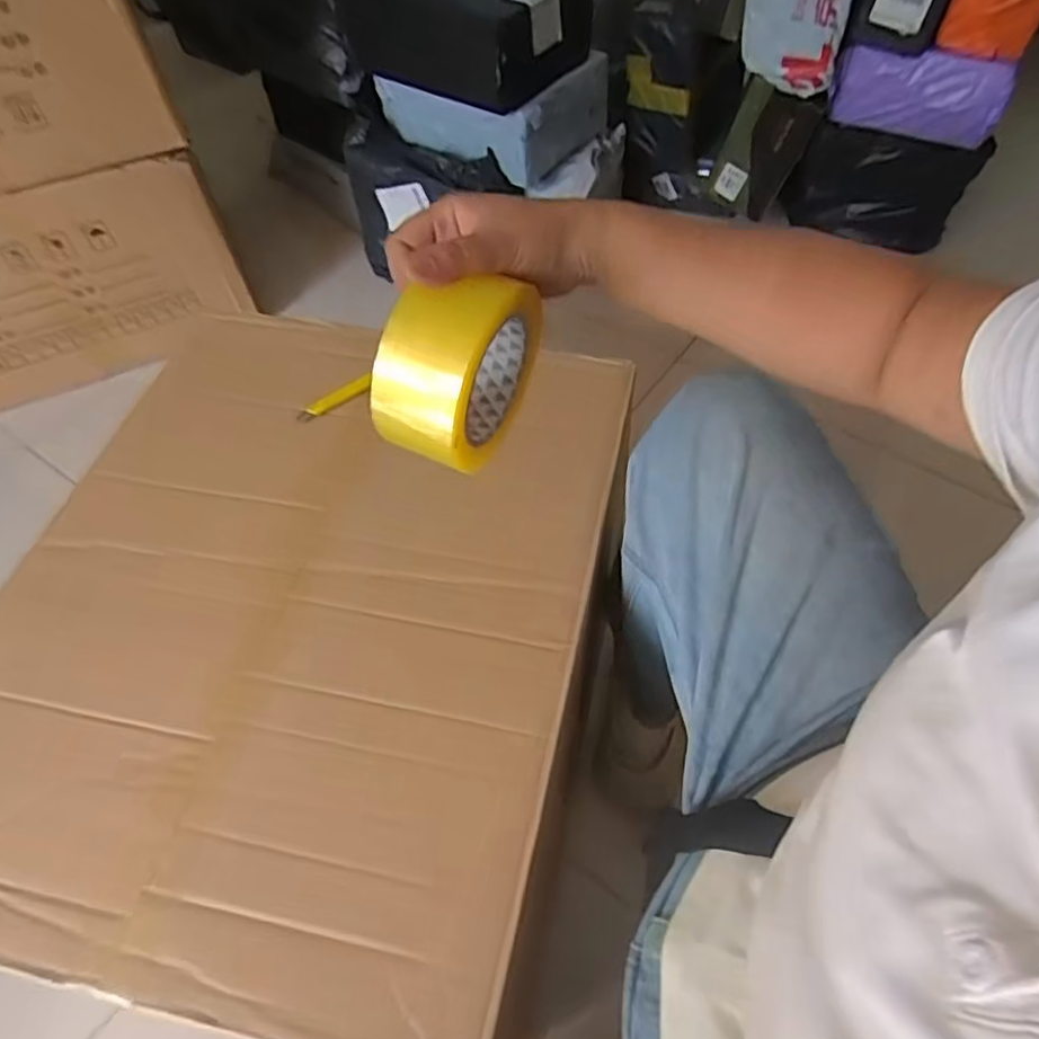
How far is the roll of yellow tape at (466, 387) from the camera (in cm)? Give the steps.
Edge pixels: (502, 277), (434, 462)
True span ~ 11.5 cm
Span in the image = sqrt((502 - 434)**2 + (462 - 277)**2) = 197 px
Focal length ~ 710 px
Distance = focal length * true span / span in the image = 710 * 11.5 / 197 = 41.4 cm
